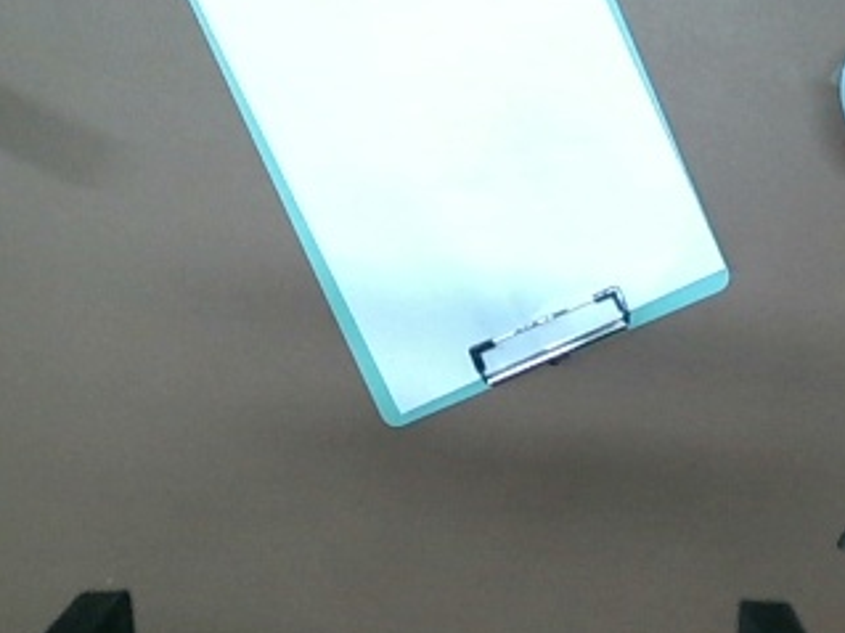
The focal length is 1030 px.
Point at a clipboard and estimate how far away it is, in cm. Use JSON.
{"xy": [414, 27], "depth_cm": 58.4}
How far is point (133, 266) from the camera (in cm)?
60.6
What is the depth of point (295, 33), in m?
0.59
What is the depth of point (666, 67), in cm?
58.6
